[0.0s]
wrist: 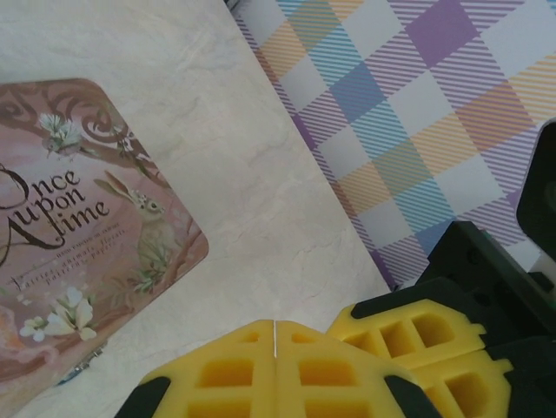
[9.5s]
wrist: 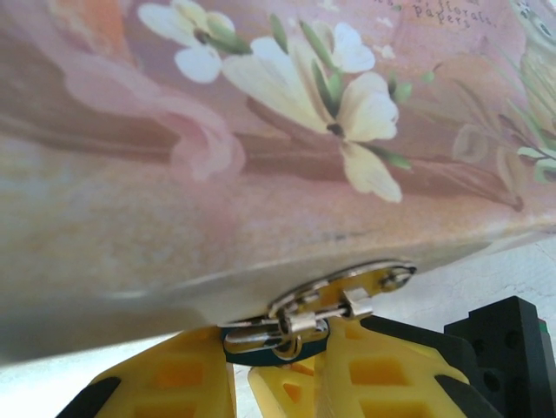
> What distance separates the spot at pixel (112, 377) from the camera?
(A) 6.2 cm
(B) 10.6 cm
A
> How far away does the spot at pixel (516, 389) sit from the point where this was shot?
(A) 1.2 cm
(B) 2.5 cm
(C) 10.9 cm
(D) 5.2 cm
C
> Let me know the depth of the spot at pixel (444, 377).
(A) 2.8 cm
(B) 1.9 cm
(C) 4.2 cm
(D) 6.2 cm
D
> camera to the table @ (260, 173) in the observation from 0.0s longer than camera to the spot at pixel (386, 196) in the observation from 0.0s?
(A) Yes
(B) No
B
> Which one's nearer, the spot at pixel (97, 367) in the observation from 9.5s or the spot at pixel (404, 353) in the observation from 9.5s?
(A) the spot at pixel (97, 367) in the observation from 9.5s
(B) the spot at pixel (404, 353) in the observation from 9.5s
B
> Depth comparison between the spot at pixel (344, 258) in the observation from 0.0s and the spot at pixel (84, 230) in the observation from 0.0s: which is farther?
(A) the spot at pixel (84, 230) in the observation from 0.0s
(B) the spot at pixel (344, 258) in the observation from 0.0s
B
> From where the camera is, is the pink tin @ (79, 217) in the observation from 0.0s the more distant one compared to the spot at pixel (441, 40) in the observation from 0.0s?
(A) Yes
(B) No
B
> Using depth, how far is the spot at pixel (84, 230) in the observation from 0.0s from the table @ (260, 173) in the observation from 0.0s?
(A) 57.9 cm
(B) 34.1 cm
B
